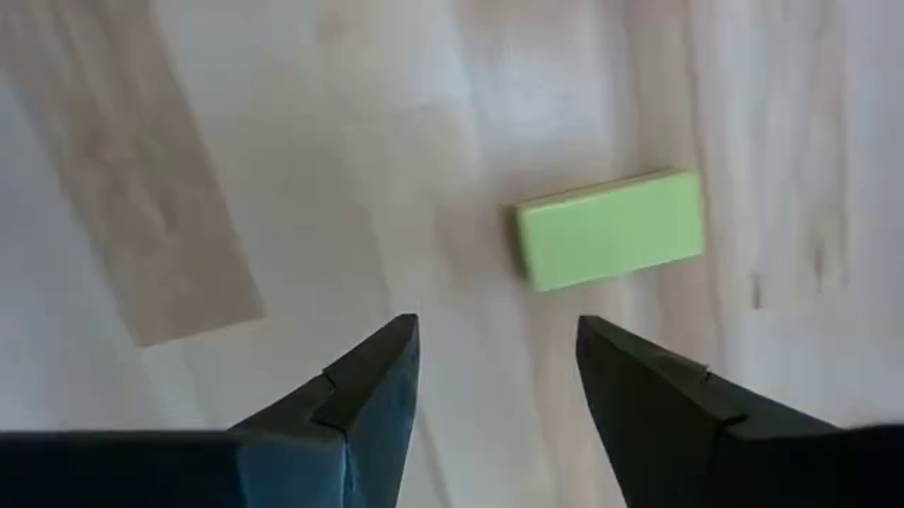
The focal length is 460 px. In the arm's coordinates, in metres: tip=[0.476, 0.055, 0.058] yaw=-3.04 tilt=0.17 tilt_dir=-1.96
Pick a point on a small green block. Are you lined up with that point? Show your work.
Small green block: pixel (609, 230)
Spot straight below the gripper: (474, 276)
Offset right in the image ≈ 0.045 m
Offset up in the image ≈ 0.017 m
Image right, in the arm's axes = (cos(yaw), sin(yaw)) = (cos(-3.04), sin(-3.04)) = (-0.995, -0.101)
Image up, in the arm's axes = (-sin(yaw), cos(yaw)) = (0.101, -0.995)
Move = offset right × image right + offset up × image up = 0.045 × (-0.995, -0.101) + 0.017 × (0.101, -0.995) = (-0.043, -0.021) m
Target = tip + move = (0.476, 0.055) + (-0.043, -0.021) = (0.433, 0.034) m
Length of the move = √((-0.043)² + (-0.021)²) = 0.048 m
Lined up (within 0.02 m)? 0.048 ≥ 0.02, so no
